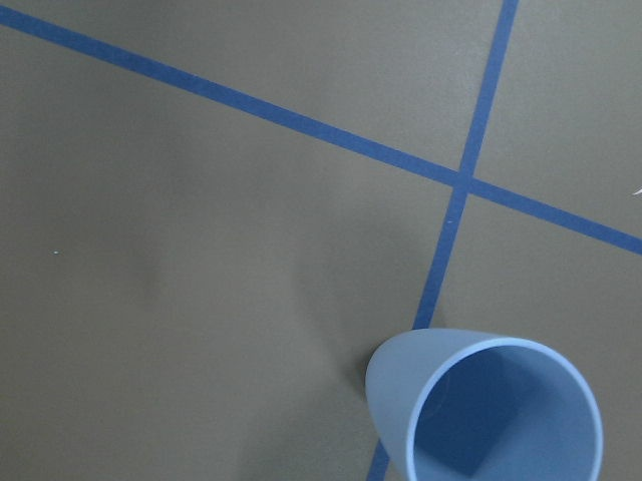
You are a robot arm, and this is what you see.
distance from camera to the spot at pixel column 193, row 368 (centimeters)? 25.7
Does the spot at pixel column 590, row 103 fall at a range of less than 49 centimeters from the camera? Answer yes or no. yes
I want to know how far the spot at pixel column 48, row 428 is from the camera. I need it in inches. 9.6
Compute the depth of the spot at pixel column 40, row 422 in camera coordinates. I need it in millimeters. 245
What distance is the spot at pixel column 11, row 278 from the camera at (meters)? 0.246
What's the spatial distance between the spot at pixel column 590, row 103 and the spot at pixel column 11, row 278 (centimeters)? 36.0
